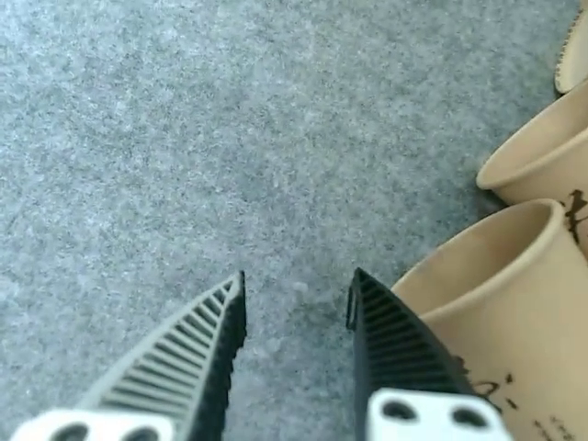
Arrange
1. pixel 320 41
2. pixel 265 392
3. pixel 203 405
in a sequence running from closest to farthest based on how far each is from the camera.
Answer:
pixel 203 405
pixel 265 392
pixel 320 41

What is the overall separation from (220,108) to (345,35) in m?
0.071

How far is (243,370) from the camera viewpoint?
16.3cm

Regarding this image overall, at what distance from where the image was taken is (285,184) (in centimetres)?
18.0

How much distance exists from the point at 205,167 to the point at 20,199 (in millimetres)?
76

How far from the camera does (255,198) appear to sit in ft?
0.584

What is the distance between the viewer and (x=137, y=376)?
86 millimetres

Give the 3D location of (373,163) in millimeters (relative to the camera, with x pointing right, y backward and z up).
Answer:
(36, -185, 27)

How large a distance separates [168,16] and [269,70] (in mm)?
54

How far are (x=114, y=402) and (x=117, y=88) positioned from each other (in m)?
0.147

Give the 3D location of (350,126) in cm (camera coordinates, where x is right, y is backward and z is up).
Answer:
(2.6, -18.9, 4.4)

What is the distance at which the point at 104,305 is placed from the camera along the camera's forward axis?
6.48 inches

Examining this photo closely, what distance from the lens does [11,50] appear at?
0.603ft

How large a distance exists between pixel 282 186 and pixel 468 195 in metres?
0.083

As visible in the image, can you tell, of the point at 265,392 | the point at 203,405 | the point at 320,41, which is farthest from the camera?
the point at 320,41

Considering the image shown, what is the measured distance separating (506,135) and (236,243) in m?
0.133

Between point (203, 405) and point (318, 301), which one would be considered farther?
point (318, 301)

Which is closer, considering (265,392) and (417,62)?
(265,392)

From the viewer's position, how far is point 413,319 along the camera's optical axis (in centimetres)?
10.4

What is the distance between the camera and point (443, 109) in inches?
7.62

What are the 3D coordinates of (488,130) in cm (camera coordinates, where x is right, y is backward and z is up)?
(9.0, -19.3, 4.2)

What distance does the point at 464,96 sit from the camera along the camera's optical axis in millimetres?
196
